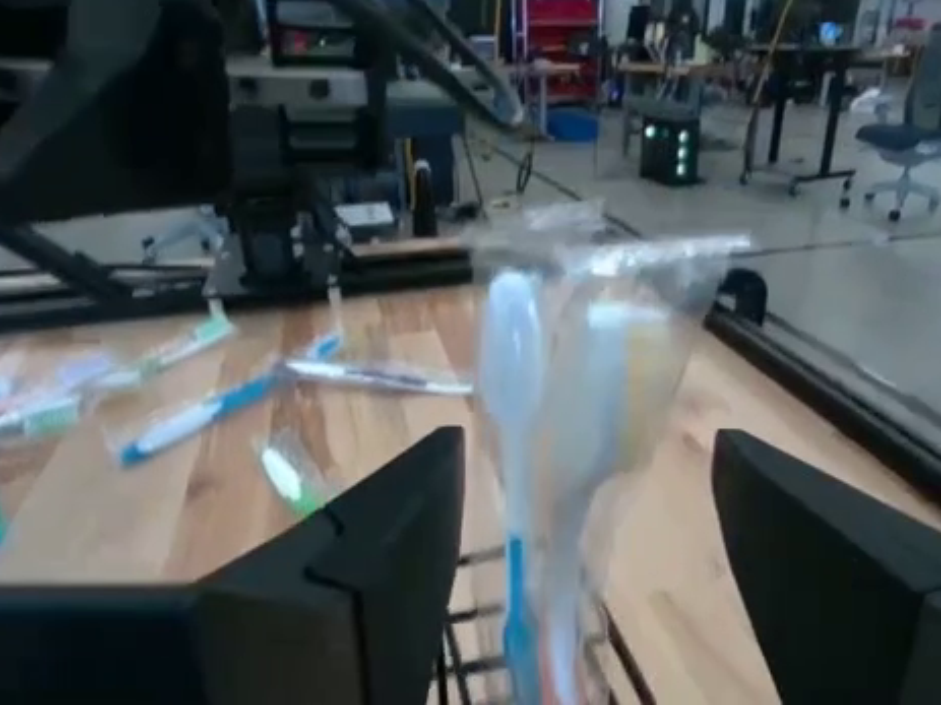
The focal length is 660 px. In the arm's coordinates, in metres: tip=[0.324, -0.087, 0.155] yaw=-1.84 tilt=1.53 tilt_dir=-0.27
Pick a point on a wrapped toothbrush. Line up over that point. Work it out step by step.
Wrapped toothbrush: at (531, 399)
Where the gripper would land: (589, 454)
Offset right in the picture ≈ -0.009 m
Offset up in the picture ≈ 0.013 m
Picture right, in the arm's axes = (cos(yaw), sin(yaw)) = (cos(-1.84), sin(-1.84)) = (-0.266, -0.964)
Picture up, in the arm's axes = (-sin(yaw), cos(yaw)) = (0.964, -0.266)
Move = offset right · picture right + offset up · picture up = -0.009 · (-0.266, -0.964) + 0.013 · (0.964, -0.266) = (0.015, 0.005) m
Goal = tip + move = (0.324, -0.087) + (0.015, 0.005) = (0.339, -0.082) m
Distance to move = √(0.015² + 0.005²) = 0.016 m
Lined up to begin with (within 0.02 m)? 0.016 < 0.02, so yes
